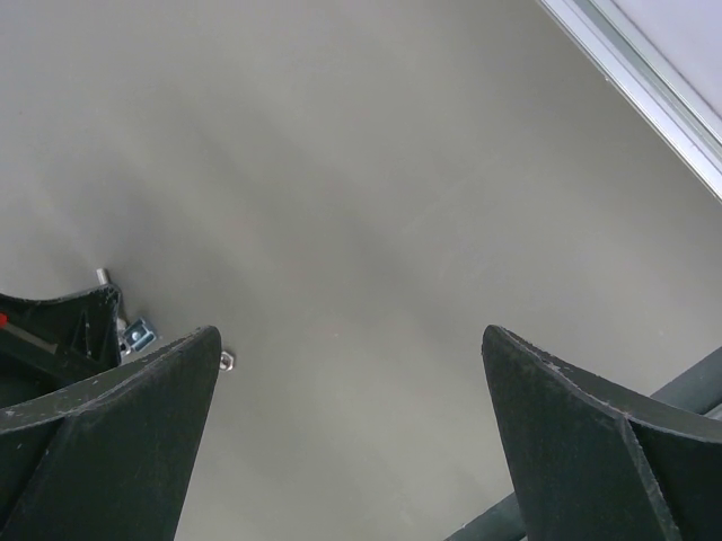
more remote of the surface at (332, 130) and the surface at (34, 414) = The surface at (332, 130)
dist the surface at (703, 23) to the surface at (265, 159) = 10.8 in
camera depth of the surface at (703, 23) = 9.8 in
